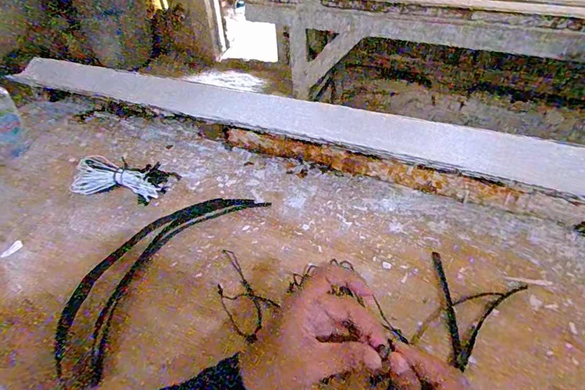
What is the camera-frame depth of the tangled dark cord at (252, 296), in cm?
44.8
